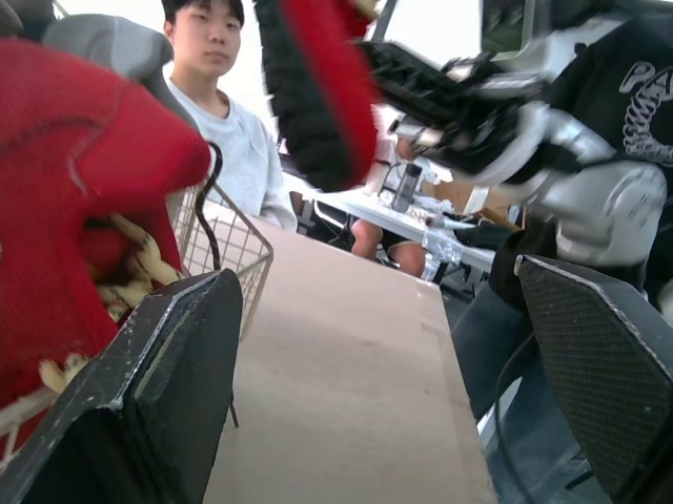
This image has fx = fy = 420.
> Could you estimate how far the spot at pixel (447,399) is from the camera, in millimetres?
That's 391 mm.
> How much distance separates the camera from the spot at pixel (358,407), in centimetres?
Maybe 34.1 cm.
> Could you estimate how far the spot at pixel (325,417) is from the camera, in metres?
About 0.317 m.
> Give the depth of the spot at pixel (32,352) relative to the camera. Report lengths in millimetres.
I'd estimate 109 mm.
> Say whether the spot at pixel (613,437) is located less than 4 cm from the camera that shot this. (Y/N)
N
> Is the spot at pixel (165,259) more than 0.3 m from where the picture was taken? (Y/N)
N
